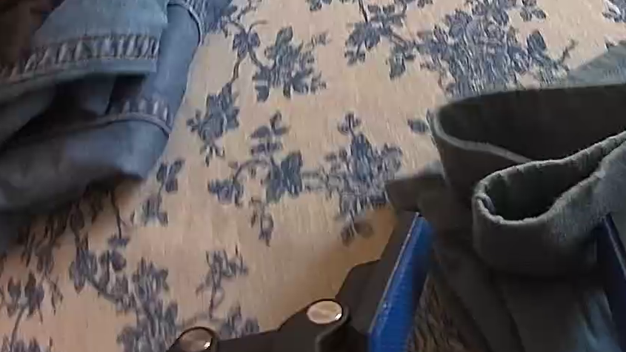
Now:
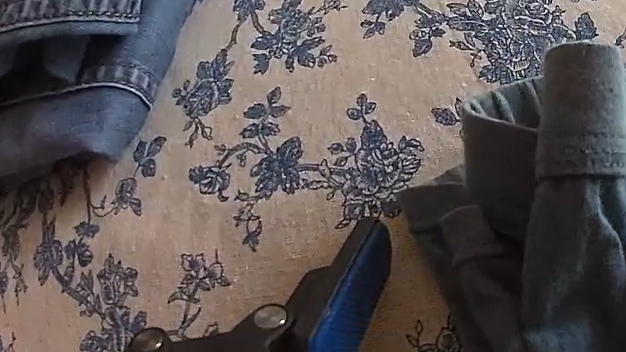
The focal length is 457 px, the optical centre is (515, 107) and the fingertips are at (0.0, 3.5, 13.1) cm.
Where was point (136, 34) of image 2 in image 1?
[155, 73]
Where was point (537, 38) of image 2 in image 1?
[494, 55]
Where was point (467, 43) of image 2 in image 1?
[435, 64]
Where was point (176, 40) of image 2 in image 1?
[186, 77]
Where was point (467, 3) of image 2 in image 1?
[434, 30]
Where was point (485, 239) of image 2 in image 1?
[454, 219]
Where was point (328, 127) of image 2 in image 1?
[323, 141]
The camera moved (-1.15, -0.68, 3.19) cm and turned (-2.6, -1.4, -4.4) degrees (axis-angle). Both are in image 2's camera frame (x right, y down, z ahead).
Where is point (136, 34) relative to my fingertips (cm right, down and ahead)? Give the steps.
Same point in image 1: (155, 73)
Lens distortion: too large to triangulate
Estimated depth: about 12.7 cm
Right of the camera: about -14.4 cm
Down from the camera: about -2.8 cm
From the fingertips = (right, down, depth) - fingertips = (-14.4, -2.8, 12.7) - (0.0, 3.5, 13.1) = (-14.4, -6.3, -0.4) cm
Is that point where the fingertips would close? no
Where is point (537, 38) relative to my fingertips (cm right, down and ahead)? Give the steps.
Same point in image 1: (494, 55)
Lens distortion: small
With the camera's turn undone = (494, 55) rotated by (2.6, 1.4, 4.4) degrees = (510, 33)
Shift in x = 510 - 537 = -27 px
Pixels from centre = 510 - 515 = -5 px
Depth = (focal length * move right - pixels from centre * move ahead) / shift = (457 * (-1.15) - (-5) * 3.19) / (-27) = (-525.55 - (-15.95)) / (-27) = -509.6 / (-27) = 18.9 cm
Right of the camera = (x - centre x) * depth / focal length = (537 - 515) * 18.9 / 457 = 0.9 cm
Down from the camera = (y - centre y) * depth / focal length = (38 - 107) * 18.9 / 457 = -2.9 cm
From the fingertips = (right, down, depth) - fingertips = (0.9, -2.9, 18.9) - (0.0, 3.5, 13.1) = (0.9, -6.4, 5.8) cm
Is that point where the fingertips would close? no
